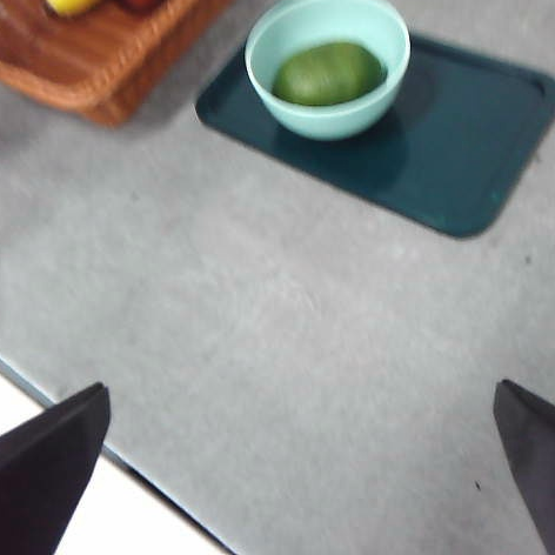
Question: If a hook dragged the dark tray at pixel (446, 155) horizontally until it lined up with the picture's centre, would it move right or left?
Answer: left

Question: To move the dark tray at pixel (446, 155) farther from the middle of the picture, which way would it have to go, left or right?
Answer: right

